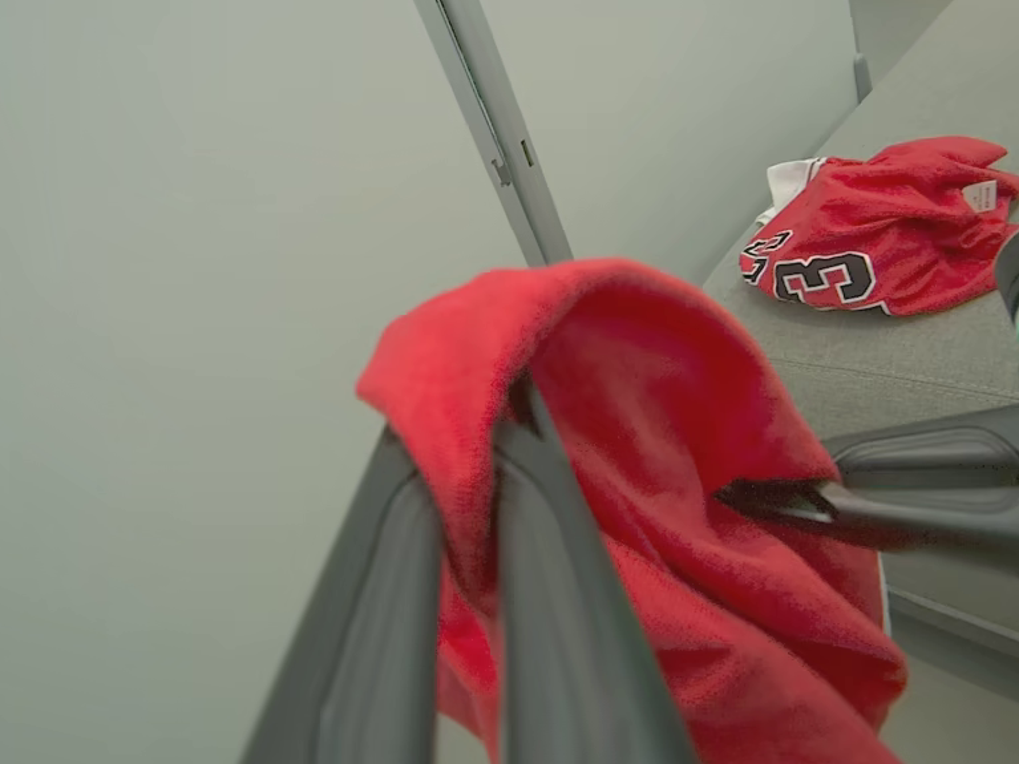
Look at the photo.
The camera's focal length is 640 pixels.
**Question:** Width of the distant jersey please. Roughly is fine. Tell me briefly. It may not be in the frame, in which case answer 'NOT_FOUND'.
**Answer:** The distant jersey measures 132 millimetres across.

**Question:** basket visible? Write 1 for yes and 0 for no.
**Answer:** 0

